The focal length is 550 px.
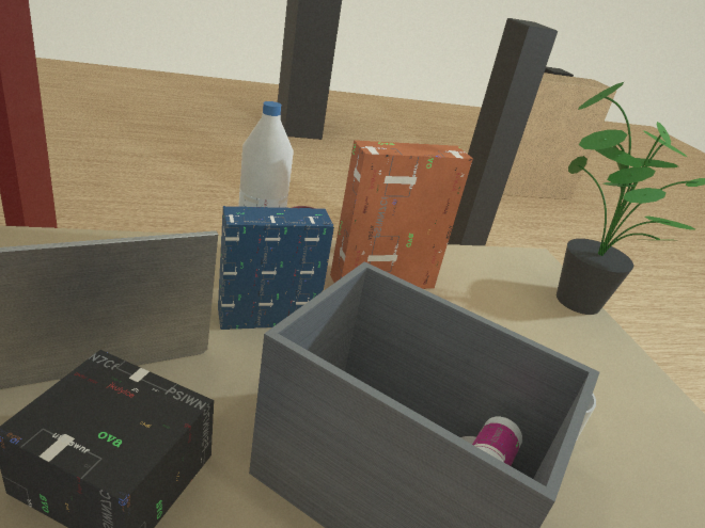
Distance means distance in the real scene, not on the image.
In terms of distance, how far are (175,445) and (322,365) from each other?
186 millimetres

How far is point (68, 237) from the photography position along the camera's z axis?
1.03 meters

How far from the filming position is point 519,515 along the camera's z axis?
0.46 metres

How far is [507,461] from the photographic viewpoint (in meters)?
0.59

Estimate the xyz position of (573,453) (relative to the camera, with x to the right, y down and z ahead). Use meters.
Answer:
(0.314, 0.270, 0.784)

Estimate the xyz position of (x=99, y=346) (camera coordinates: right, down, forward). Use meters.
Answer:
(-0.338, 0.110, 0.730)

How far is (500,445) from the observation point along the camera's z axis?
0.60 meters

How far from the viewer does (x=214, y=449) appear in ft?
2.25

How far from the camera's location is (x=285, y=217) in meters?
0.83

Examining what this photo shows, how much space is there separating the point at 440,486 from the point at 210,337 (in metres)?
0.48

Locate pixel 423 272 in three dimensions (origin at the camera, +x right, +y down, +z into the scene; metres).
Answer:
(0.138, 0.017, 1.064)

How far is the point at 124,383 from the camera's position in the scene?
62.5 cm

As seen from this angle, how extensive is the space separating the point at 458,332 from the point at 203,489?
13.86 inches

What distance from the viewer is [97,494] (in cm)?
51.7

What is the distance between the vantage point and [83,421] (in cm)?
57.1

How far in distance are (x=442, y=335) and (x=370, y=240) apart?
0.35 m

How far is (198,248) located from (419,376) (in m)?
0.33
